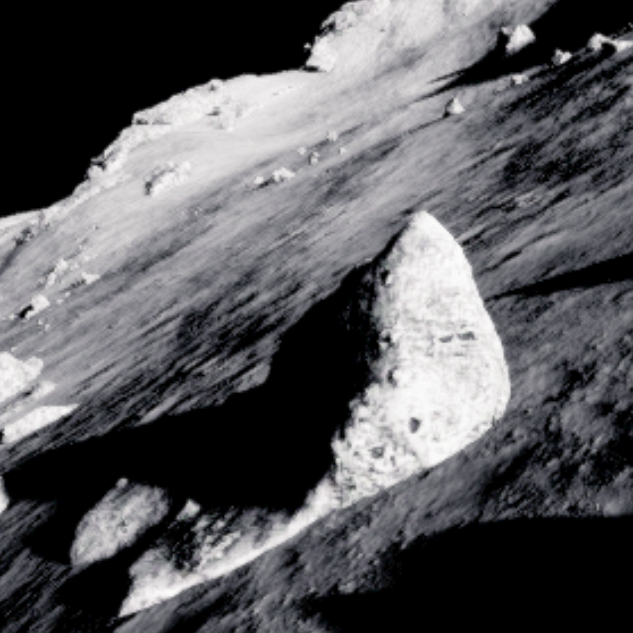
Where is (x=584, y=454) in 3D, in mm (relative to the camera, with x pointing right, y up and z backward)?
(2889, -1536, -8027)

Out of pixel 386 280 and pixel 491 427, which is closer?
pixel 491 427

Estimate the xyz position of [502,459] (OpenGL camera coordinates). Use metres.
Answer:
(2.21, -1.74, -8.74)

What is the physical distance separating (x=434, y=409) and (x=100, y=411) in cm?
1814

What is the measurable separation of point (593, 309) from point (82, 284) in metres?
70.2

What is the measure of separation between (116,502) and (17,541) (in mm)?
3896

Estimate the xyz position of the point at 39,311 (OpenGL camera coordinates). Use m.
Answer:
(-27.60, 0.34, -71.50)

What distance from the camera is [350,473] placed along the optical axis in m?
9.30

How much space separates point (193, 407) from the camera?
19.2 meters

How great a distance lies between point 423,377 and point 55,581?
293 inches

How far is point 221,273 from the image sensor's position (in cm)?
4487

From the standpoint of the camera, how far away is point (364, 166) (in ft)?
202

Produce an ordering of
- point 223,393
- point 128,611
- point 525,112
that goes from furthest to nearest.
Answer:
point 525,112, point 223,393, point 128,611

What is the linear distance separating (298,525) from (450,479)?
2.08m

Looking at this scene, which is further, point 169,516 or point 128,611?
point 169,516

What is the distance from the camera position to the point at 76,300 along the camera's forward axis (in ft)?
218

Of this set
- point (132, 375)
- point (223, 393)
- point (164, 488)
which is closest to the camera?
point (164, 488)

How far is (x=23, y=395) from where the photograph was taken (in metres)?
35.1

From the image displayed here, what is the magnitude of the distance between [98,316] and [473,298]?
147ft

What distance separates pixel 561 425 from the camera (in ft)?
29.3

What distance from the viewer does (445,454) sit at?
30.9 feet

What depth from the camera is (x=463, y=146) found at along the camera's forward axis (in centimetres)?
5028
